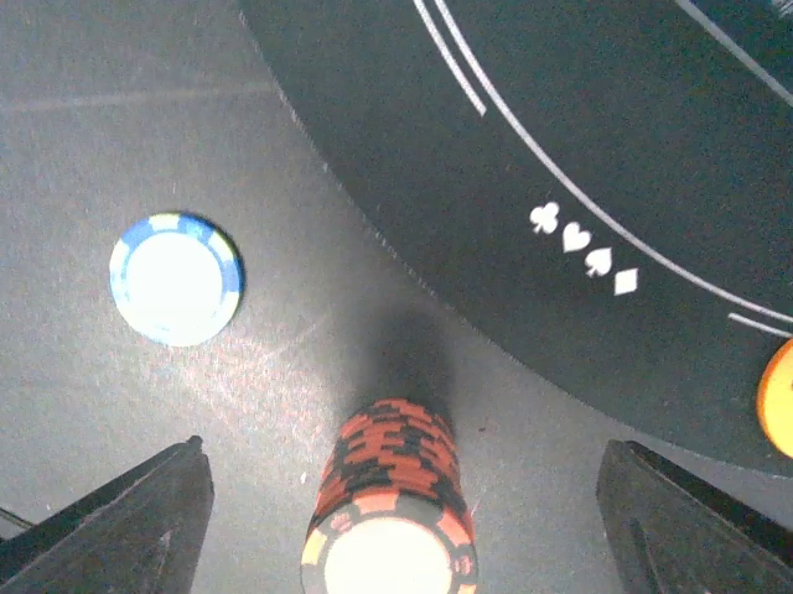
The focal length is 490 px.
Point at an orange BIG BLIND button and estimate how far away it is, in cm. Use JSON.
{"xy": [775, 395], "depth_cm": 15.2}
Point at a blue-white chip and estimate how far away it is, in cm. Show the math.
Position in the image: (175, 266)
Edge pixels: (127, 231), (223, 326)
Apparent size = sqrt((223 - 127)^2 + (326 - 231)^2) = 135 px
Physical size ≈ 4.0 cm
Distance from the camera = focal length * physical size / apparent size = 490 * 4.0 / 135 = 14.5 cm
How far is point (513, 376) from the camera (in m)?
0.156
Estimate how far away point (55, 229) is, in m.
0.146
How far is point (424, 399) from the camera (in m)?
0.158
